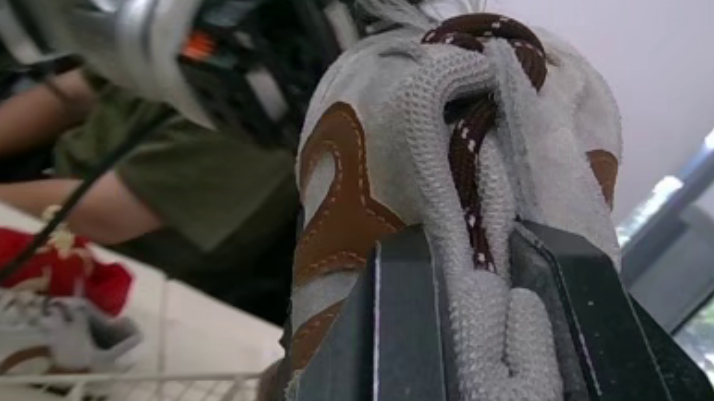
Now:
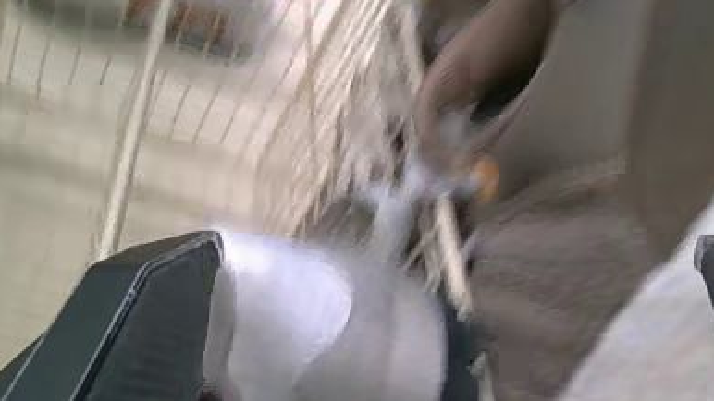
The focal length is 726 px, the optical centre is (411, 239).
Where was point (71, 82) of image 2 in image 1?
out of view
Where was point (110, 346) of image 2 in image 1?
on the gripper
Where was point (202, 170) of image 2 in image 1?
out of view
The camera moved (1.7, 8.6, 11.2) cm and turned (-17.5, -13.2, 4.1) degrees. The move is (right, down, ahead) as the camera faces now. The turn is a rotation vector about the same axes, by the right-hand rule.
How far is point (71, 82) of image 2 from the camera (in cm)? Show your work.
Match in image 1: out of view, so can't triangulate
Depth ≈ 37.7 cm
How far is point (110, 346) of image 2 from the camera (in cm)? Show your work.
Match in image 1: it moves with the camera, so can't triangulate
Depth ≈ 6.8 cm
